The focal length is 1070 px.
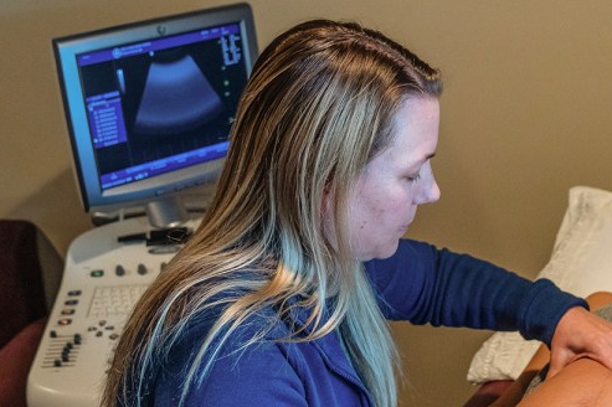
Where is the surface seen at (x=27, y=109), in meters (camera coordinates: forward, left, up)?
(2.51, 0.63, 0.22)

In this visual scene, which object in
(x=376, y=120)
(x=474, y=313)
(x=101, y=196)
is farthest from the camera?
(x=101, y=196)

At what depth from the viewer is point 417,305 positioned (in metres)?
1.61

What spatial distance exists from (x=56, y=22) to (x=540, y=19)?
1.07 m

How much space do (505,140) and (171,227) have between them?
0.73 meters

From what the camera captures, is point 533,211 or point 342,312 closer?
point 342,312

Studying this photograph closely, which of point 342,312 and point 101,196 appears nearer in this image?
point 342,312

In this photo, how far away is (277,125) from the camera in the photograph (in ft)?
3.76

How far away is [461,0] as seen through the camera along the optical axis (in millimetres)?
2215

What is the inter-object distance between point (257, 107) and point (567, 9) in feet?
3.93

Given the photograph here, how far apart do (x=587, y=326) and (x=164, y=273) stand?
670 millimetres

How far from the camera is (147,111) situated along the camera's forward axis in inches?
82.8

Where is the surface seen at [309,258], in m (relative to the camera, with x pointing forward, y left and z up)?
(1.18, -0.01, -0.06)

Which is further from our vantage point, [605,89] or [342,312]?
[605,89]

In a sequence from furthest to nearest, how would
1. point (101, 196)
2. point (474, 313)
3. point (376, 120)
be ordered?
1. point (101, 196)
2. point (474, 313)
3. point (376, 120)

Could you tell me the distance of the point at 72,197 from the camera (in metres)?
2.57

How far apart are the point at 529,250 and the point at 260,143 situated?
1.33 m

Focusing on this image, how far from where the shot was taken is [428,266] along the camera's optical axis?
1626mm

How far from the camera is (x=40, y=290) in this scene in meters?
2.48

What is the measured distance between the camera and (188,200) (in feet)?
7.86

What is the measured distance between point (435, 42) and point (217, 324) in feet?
4.26

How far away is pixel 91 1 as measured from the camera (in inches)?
94.3

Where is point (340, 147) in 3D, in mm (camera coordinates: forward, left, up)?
(1133, -37, 60)
